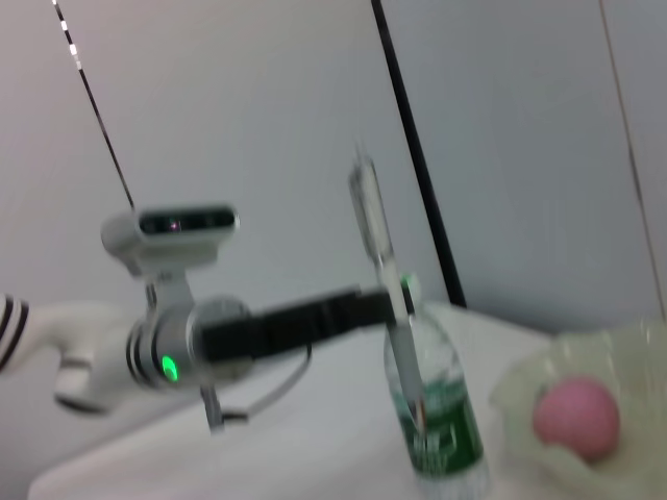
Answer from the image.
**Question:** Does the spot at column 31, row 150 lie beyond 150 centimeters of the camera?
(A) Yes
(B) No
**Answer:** B

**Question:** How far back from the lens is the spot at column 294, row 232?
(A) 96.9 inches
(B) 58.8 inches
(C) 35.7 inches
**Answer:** C

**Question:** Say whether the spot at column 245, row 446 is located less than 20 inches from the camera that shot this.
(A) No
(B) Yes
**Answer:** A

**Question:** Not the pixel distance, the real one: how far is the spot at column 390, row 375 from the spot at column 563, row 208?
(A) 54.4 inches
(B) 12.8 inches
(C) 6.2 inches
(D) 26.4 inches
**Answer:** B

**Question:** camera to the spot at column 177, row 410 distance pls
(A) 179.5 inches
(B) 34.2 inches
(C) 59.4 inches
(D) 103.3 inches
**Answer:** B

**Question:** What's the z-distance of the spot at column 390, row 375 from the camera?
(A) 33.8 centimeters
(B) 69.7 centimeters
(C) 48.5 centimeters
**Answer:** C

